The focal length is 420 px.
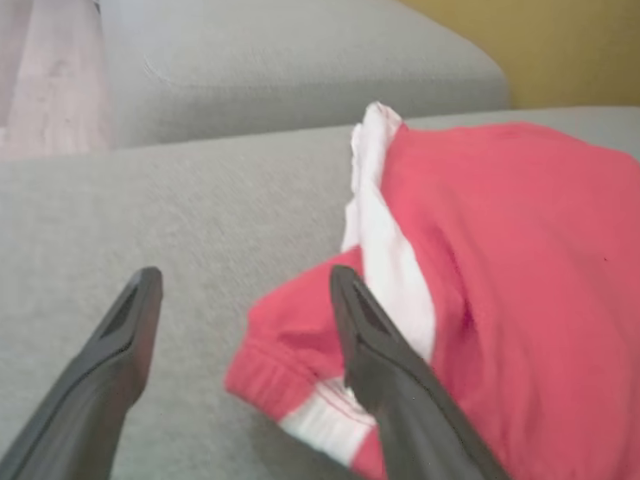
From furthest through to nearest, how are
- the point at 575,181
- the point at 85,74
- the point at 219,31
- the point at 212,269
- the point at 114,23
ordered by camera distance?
the point at 85,74 > the point at 114,23 > the point at 219,31 > the point at 575,181 > the point at 212,269

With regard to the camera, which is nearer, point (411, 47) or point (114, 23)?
point (411, 47)

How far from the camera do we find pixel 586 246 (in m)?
0.200

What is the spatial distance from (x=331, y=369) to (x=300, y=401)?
1.3 cm

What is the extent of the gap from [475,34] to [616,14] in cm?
21.6

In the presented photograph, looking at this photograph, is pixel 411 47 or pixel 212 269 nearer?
pixel 212 269

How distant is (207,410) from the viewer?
5.63 inches

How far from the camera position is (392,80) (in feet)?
1.865

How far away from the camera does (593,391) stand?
126 mm

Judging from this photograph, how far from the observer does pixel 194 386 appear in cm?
14.8

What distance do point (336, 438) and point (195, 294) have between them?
0.316 feet

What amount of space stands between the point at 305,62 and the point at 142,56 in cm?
20.4

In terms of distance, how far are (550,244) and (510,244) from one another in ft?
0.057

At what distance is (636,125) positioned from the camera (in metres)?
0.478

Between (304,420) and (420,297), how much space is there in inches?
2.01

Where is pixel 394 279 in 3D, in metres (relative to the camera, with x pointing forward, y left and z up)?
(0.139, -0.023, -0.013)

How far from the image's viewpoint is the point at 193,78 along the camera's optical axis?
0.469m

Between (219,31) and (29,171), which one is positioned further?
(219,31)

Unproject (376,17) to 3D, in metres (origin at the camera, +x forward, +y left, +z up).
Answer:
(0.668, -0.084, 0.340)

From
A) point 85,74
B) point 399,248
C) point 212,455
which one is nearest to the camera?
point 212,455

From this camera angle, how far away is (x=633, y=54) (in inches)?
24.81

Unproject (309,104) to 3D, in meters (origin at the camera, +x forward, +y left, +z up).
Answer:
(0.523, 0.014, 0.166)

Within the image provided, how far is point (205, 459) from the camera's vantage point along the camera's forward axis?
13.1 cm
